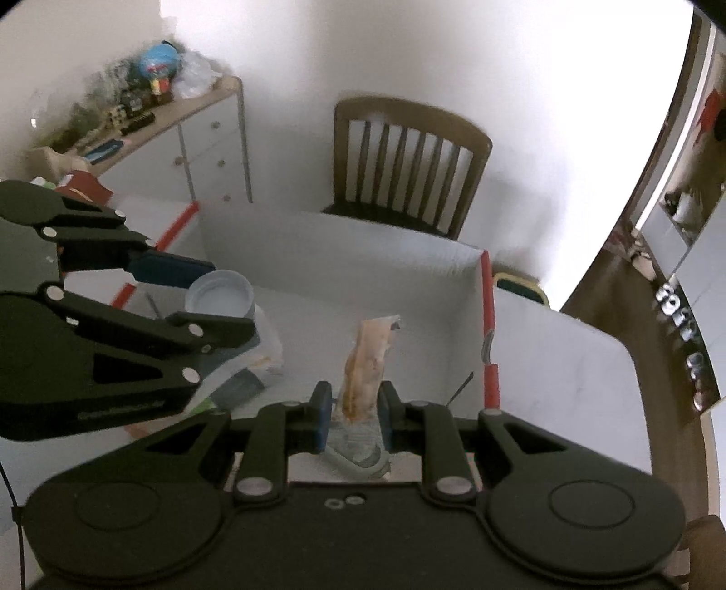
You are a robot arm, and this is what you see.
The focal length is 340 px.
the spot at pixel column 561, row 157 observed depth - 78.5 cm.
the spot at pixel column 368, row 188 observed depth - 104.4 cm.
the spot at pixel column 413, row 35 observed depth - 66.6 cm.
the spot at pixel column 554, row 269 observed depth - 108.2 cm.
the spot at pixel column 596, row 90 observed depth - 59.1 cm.
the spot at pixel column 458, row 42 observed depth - 64.8 cm.
